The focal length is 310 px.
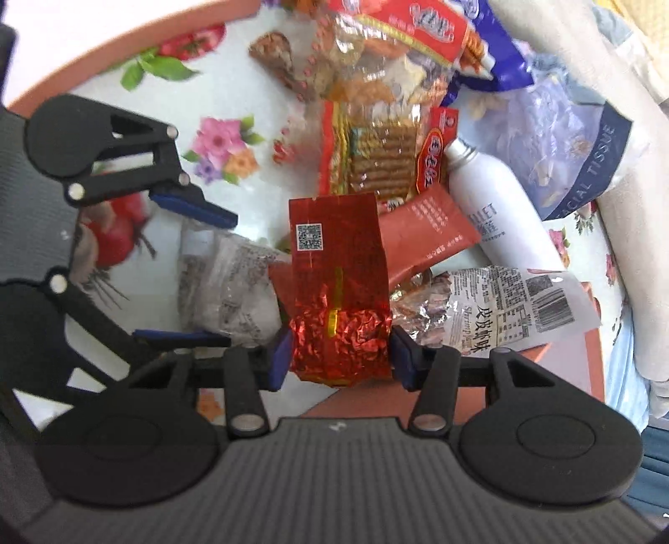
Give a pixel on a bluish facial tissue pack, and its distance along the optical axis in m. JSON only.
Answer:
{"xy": [586, 142], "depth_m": 0.188}

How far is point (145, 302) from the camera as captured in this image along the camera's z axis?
0.180 metres

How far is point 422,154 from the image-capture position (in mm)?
219

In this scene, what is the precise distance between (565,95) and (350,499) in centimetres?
31.2

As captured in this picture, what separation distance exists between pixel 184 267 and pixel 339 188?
11.3cm

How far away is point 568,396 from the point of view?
0.054m

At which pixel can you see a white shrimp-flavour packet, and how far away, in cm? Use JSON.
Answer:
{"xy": [510, 306], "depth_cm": 18.9}

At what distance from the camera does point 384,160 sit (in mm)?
206

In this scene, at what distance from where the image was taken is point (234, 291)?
18.1cm

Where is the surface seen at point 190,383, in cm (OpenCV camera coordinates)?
(-4.1, 3.4, 7.4)

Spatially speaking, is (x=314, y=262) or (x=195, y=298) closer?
(x=314, y=262)

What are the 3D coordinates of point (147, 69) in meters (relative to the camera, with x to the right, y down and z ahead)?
(-0.156, -0.155, 0.182)

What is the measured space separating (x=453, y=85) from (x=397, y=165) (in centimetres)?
8.6

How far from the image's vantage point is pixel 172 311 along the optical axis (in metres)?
0.186

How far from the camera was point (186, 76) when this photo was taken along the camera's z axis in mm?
193

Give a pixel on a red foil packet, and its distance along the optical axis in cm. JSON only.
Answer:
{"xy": [337, 268], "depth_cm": 14.3}

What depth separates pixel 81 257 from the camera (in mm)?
164

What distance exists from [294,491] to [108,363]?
20.7 cm

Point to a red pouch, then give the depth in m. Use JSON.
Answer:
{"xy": [422, 234], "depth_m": 0.222}

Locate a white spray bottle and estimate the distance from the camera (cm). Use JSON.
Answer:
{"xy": [498, 201], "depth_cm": 21.5}

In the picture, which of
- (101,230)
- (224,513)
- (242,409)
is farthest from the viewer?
(101,230)

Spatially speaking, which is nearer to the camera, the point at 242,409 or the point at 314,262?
the point at 242,409
